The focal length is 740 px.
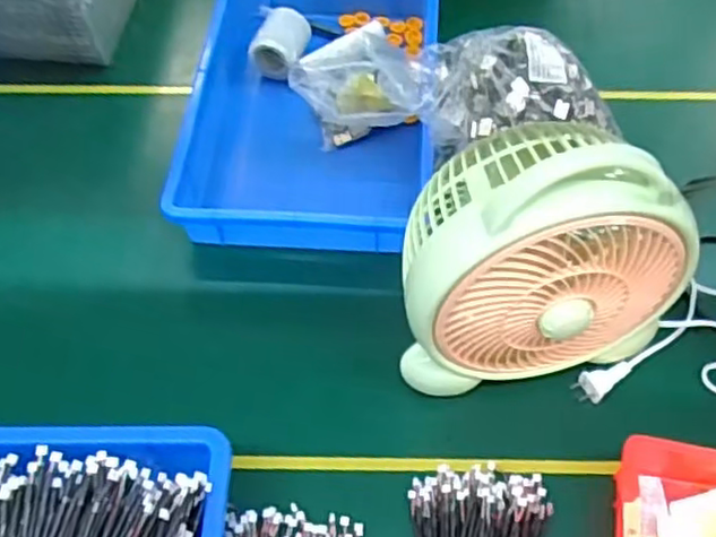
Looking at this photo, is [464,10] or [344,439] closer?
[344,439]

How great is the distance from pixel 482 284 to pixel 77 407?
1.568 feet

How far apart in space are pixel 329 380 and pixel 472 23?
48.2 cm

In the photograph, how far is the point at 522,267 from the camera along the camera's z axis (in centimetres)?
48.6

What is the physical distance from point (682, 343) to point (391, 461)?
0.274 metres

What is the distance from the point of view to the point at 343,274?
2.485ft

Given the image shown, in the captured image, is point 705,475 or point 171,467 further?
point 705,475

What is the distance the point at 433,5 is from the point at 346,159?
0.202 m

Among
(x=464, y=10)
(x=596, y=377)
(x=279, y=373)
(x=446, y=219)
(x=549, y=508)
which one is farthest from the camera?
(x=464, y=10)

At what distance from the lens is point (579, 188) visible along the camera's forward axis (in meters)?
0.458

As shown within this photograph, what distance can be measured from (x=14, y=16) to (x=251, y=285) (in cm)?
40.1

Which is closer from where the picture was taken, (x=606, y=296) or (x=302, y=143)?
(x=606, y=296)

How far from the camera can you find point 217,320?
0.731 metres

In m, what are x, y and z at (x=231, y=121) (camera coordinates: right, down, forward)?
(-0.136, -0.158, 0.812)

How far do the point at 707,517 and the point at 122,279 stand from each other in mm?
548

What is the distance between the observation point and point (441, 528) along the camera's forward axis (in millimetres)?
549

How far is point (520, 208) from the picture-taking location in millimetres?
456

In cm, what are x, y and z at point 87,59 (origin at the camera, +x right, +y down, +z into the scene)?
(-30.5, -23.6, 85.7)

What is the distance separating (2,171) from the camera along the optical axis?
797 mm

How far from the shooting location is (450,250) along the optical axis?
0.491m

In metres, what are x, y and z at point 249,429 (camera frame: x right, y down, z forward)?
(-0.110, 0.164, 0.758)

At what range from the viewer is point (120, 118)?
32.51 inches

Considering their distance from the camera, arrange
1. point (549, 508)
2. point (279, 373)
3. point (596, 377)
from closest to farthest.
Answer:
point (549, 508) → point (596, 377) → point (279, 373)
